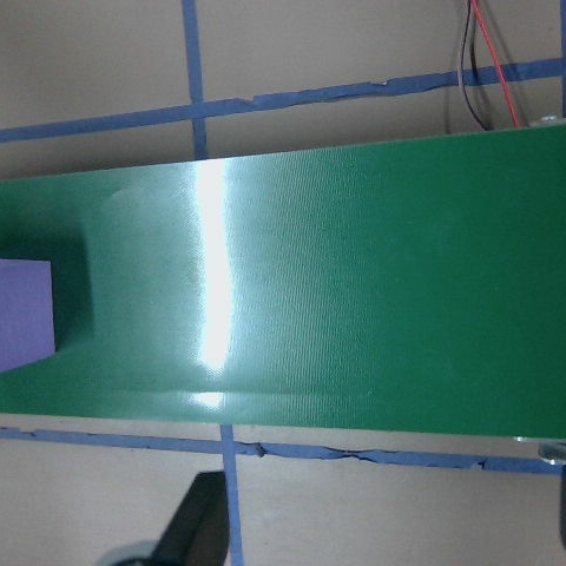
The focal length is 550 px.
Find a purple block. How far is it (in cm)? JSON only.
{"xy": [11, 289], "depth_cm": 31.1}
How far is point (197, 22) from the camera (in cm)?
35.9
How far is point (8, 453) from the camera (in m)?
0.460
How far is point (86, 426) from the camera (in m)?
0.434
